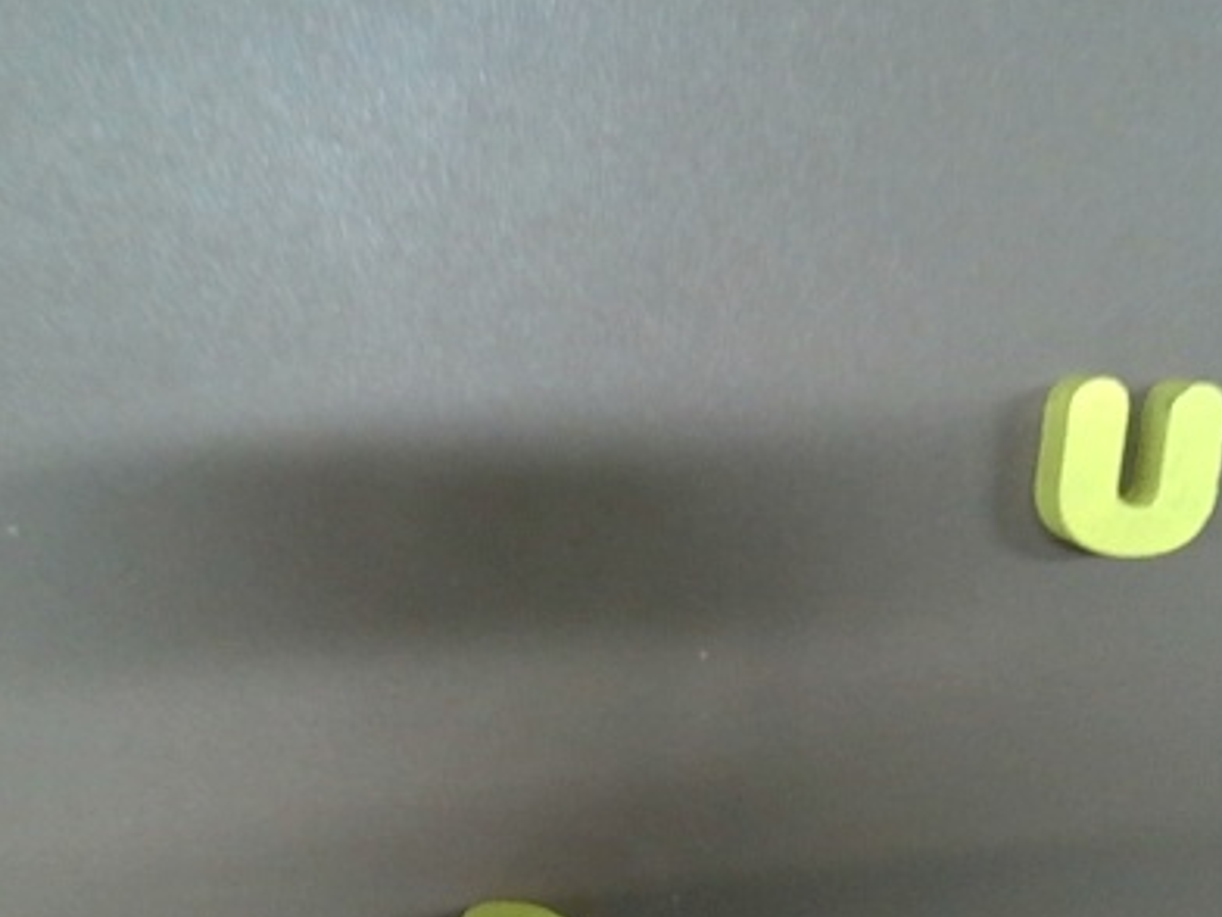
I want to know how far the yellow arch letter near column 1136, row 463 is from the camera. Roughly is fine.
17 centimetres.
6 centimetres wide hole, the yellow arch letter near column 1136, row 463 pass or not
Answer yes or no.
Yes.
